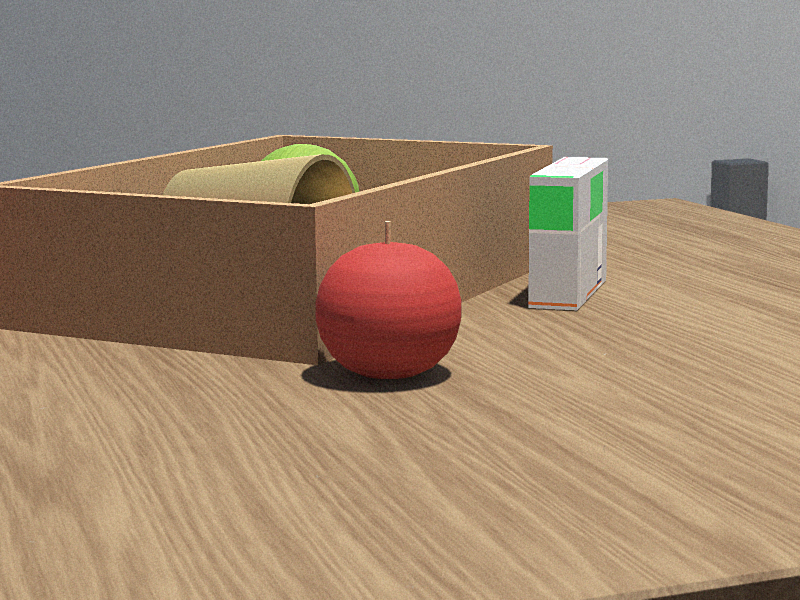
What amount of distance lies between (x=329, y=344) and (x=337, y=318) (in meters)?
0.016

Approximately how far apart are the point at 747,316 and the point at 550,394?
0.197 metres

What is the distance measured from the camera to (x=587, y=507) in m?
0.528

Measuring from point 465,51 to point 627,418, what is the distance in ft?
11.842

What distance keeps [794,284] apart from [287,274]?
339mm

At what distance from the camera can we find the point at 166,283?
2.496 feet

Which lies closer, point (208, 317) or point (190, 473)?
point (190, 473)

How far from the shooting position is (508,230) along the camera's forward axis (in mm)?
924

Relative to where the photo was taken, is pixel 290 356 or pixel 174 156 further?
pixel 174 156

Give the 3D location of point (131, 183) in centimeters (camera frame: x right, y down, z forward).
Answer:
(-15.7, -6.8, 90.9)

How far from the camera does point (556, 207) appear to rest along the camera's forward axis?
836 millimetres

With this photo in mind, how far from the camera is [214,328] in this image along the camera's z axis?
29.64 inches

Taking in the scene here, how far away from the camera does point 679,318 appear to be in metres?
0.824

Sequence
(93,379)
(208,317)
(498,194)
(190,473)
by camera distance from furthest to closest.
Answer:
1. (498,194)
2. (208,317)
3. (93,379)
4. (190,473)

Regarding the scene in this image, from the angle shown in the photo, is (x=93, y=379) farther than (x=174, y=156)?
No

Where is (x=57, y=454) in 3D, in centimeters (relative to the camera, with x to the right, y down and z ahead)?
(-13.1, 5.9, 59.4)

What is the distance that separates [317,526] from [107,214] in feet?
1.004

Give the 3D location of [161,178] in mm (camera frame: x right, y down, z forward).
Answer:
(-143, -73, 935)

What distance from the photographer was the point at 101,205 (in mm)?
770

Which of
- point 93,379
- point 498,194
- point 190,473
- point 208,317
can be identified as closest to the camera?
point 190,473

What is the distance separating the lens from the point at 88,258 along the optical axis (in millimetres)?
780

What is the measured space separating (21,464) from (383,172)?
486 mm

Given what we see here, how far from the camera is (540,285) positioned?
847 mm
